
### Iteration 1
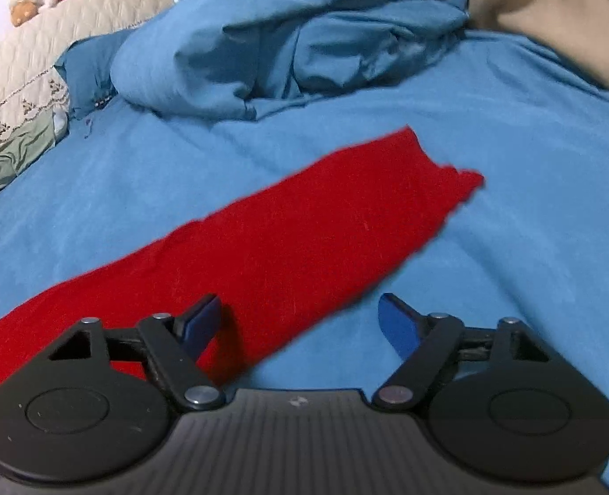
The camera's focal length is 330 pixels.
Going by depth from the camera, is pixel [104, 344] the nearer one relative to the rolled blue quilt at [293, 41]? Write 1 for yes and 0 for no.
1
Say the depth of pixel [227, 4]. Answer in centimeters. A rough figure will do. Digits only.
29

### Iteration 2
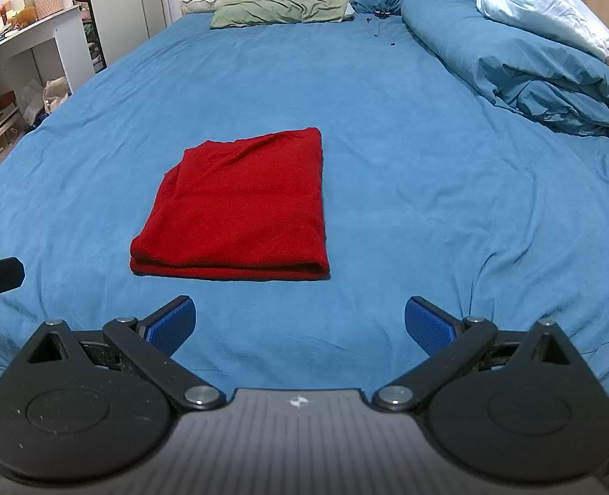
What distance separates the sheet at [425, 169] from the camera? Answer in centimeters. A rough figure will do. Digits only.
53
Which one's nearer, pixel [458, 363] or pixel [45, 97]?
pixel [458, 363]
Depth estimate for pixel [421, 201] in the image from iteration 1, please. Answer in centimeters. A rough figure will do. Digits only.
18
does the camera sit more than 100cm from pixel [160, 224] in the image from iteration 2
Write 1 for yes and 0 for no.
0
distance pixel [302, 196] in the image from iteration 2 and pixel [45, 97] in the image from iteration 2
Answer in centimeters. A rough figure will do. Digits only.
121
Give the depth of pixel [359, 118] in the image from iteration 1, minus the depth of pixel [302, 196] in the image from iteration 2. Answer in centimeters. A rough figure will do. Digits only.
-18
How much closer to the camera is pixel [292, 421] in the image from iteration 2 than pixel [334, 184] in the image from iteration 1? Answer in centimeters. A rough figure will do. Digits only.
15
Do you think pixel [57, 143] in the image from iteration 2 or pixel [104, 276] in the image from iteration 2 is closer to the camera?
pixel [104, 276] in the image from iteration 2
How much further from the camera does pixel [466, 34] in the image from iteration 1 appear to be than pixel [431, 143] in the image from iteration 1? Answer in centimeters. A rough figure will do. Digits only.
18
